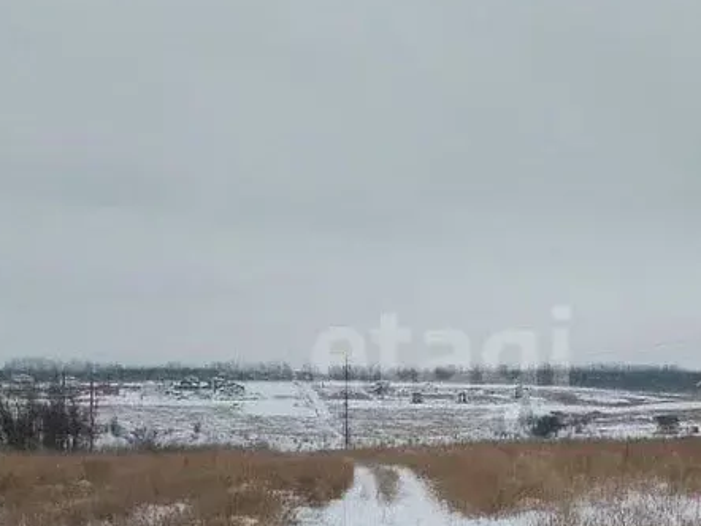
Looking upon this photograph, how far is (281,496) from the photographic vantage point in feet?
52.3

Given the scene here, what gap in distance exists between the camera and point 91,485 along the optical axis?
61.1 feet

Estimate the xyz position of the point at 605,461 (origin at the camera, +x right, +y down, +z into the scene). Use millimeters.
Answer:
(6467, 5073, 18735)

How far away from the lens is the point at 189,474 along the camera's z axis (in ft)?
65.4

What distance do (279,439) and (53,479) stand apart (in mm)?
42886

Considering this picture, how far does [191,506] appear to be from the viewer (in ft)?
43.5

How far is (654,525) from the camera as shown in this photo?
28.6 feet

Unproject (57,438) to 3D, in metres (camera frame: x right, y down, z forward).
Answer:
(-17.79, 11.16, 49.86)

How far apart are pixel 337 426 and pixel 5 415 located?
34.0 meters

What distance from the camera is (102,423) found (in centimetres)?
6507

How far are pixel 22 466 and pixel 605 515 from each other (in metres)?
18.1

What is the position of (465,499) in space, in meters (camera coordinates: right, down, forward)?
(2.35, 4.83, 15.18)

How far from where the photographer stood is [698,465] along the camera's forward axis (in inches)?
609

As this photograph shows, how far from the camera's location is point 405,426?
74.2m

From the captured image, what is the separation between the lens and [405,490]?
20508 mm
